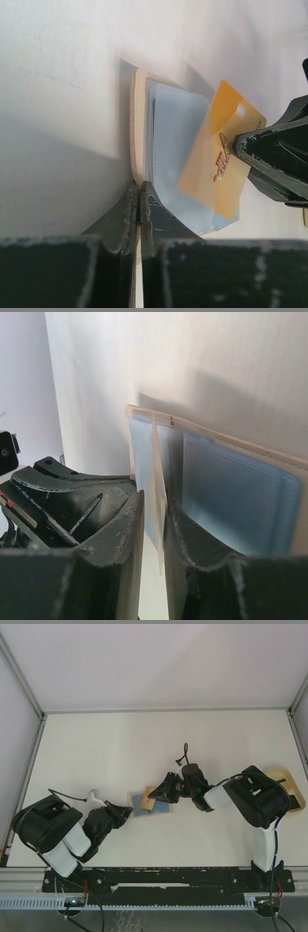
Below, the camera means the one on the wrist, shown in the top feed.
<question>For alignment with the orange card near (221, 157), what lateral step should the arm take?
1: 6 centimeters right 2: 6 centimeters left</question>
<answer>1</answer>
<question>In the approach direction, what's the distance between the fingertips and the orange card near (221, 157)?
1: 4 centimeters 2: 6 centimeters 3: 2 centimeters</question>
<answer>1</answer>
